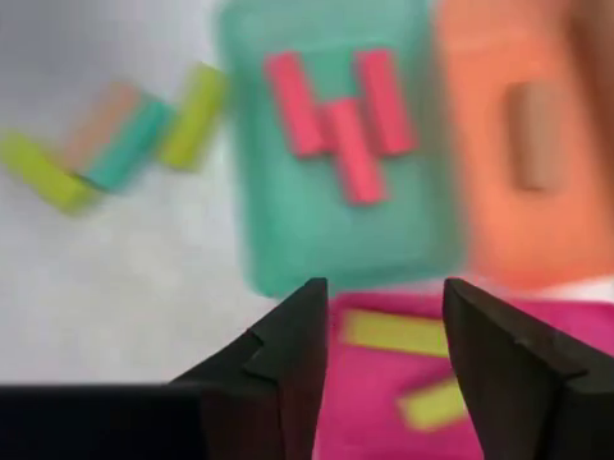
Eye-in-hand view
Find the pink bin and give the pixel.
(601, 335)

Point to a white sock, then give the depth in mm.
White sock not visible

